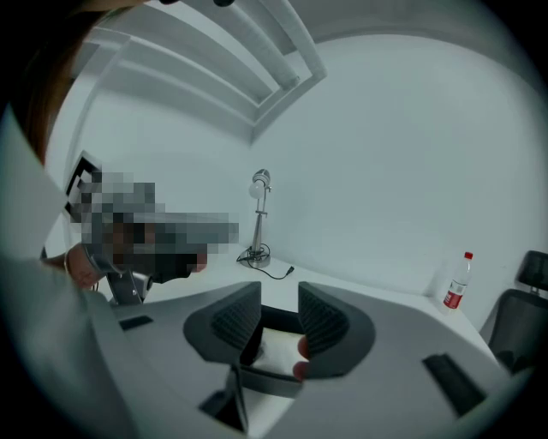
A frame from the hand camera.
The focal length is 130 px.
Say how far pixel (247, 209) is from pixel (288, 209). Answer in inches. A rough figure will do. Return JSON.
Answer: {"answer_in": 13}
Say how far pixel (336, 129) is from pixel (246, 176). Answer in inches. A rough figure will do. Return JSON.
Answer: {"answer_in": 24}
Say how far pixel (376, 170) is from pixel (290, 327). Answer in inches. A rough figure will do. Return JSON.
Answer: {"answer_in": 23}
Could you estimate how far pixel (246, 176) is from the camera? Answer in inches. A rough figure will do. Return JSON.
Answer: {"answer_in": 33}
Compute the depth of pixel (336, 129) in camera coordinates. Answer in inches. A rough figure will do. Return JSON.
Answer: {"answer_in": 20}
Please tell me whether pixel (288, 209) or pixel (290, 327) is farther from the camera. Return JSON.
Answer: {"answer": "pixel (288, 209)"}
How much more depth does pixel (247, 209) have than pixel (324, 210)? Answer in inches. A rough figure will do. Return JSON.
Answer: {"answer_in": 13}
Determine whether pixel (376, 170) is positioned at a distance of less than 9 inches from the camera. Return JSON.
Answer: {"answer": false}
